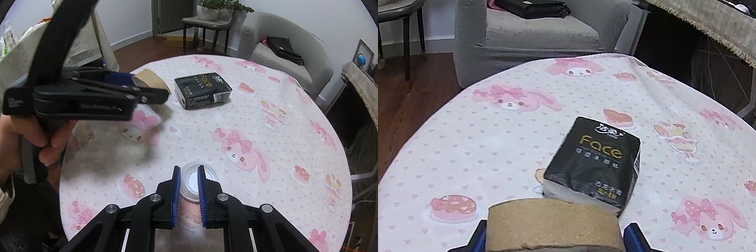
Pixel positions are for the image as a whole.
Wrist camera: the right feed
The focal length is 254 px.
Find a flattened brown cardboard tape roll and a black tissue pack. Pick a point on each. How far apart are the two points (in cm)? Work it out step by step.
Flattened brown cardboard tape roll: pixel (553, 228), depth ~ 10.0 cm
Black tissue pack: pixel (595, 162), depth ~ 16.3 cm
Difference across the image ~ 3.7 cm
Depth difference = 16.3 - 10.0 = 6.3 cm
Straight-line distance = sqrt(difference across the image**2 + depth difference**2) = sqrt(3.7**2 + 6.3**2) = 7.3 cm
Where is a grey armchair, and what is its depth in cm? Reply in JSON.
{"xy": [536, 24], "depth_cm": 90.8}
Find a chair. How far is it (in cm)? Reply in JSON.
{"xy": [389, 7], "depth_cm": 77.6}
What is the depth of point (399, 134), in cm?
86.8
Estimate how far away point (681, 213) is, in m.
0.175
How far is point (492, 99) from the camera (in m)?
0.227
